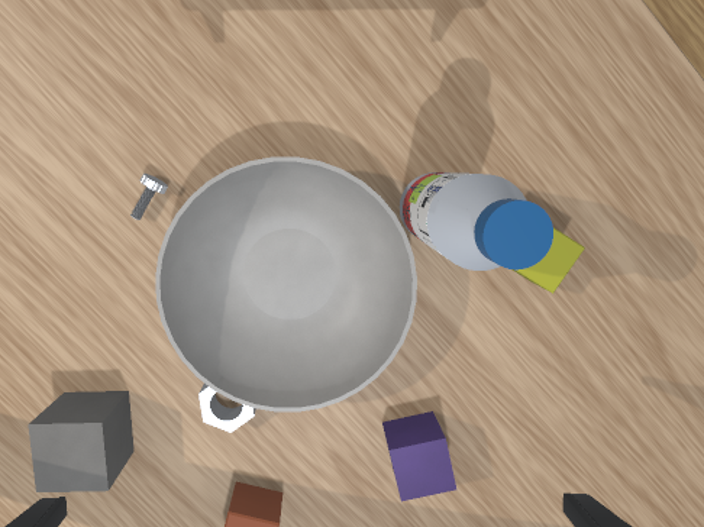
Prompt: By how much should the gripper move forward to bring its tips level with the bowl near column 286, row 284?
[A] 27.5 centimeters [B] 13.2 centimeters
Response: [A] 27.5 centimeters

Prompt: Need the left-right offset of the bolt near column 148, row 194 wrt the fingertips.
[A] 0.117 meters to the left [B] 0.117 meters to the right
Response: [A] 0.117 meters to the left

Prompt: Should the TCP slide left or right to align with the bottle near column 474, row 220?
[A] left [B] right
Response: [B] right

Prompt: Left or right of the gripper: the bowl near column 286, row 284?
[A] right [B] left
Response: [B] left

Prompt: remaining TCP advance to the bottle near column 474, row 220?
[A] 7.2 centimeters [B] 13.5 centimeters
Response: [B] 13.5 centimeters

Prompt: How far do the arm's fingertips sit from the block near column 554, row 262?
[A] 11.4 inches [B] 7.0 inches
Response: [A] 11.4 inches

